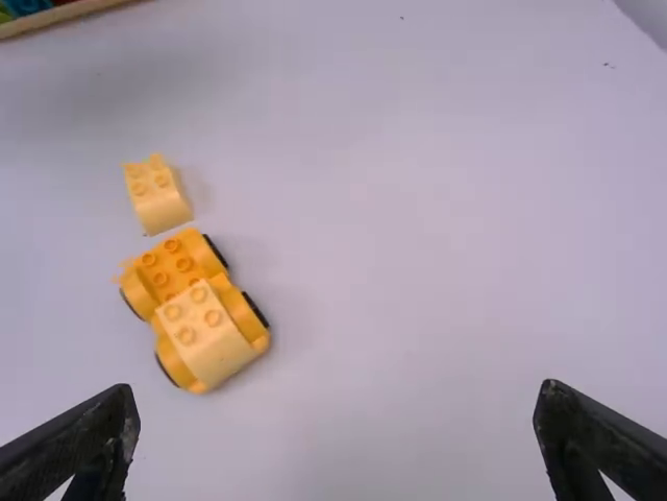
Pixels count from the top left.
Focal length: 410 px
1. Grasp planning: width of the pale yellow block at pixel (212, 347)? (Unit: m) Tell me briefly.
Looks like 0.032 m.
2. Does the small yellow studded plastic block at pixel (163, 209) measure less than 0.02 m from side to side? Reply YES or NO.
NO
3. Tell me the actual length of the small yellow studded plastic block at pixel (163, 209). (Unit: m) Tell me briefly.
Around 0.050 m long.
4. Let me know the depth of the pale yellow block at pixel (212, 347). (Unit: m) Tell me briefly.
Around 0.213 m.
